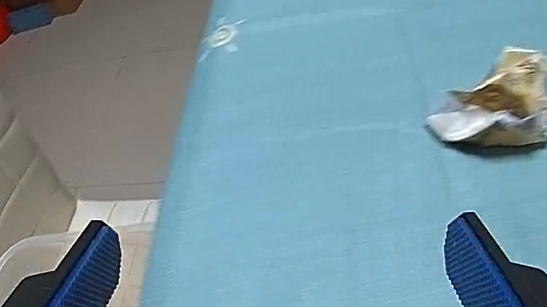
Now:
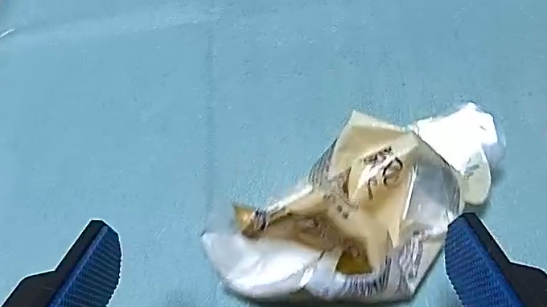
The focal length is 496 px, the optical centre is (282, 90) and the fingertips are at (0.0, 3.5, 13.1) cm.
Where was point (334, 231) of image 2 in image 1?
[505, 95]
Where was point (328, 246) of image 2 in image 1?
[502, 107]
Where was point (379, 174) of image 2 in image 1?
[524, 73]
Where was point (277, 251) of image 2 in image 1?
[474, 115]
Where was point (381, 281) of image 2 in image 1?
[531, 123]
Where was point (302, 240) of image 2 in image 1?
[487, 107]
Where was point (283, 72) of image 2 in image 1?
[453, 39]
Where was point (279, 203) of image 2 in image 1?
[475, 87]
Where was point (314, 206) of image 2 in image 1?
[494, 83]
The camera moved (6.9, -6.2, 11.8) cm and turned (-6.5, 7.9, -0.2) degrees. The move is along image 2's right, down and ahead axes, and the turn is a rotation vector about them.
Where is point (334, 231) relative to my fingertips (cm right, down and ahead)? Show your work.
Same point in image 1: (505, 95)
Lens distortion: noticeable, but triangulation still works here
With the camera's turn undone = (505, 95) rotated by (6.5, -7.9, 0.2) degrees = (428, 40)
Disparity in y = 40 - 231 = -191 px
Pixels from centre = 40 - 90 = -50 px
Depth = (focal length * move down - pixels from centre * move ahead) / disparity = (496 * (-6.2) - (-50) * 11.8) / (-191) = (-3075.2 - (-590)) / (-191) = -2485.2 / (-191) = 13.0 cm
Right of the camera = (x - centre x) * depth / focal length = (334 - 282) * 13.0 / 496 = 1.4 cm
Down from the camera = (y - centre y) * depth / focal length = (231 - 90) * 13.0 / 496 = 3.7 cm
From the fingertips = (right, down, depth) - fingertips = (1.4, 3.7, 13.0) - (0.0, 3.5, 13.1) = (1.4, 0.2, -0.1) cm
Between the fingers? yes
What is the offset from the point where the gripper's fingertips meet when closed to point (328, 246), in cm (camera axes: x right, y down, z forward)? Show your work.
Same point in image 1: (502, 107)
Lens distortion: noticeable, but triangulation still works here
With the camera's turn undone = (502, 107) rotated by (6.5, -7.9, 0.2) degrees = (425, 52)
Disparity in y = 52 - 246 = -194 px
Pixels from centre = 52 - 90 = -38 px
Depth = (focal length * move down - pixels from centre * move ahead) / disparity = (496 * (-6.2) - (-38) * 11.8) / (-194) = (-3075.2 - (-448.4)) / (-194) = -2626.8 / (-194) = 13.5 cm
Right of the camera = (x - centre x) * depth / focal length = (328 - 282) * 13.5 / 496 = 1.3 cm
Down from the camera = (y - centre y) * depth / focal length = (246 - 90) * 13.5 / 496 = 4.2 cm
From the fingertips = (right, down, depth) - fingertips = (1.3, 4.2, 13.5) - (0.0, 3.5, 13.1) = (1.3, 0.7, 0.4) cm
Between the fingers? maybe
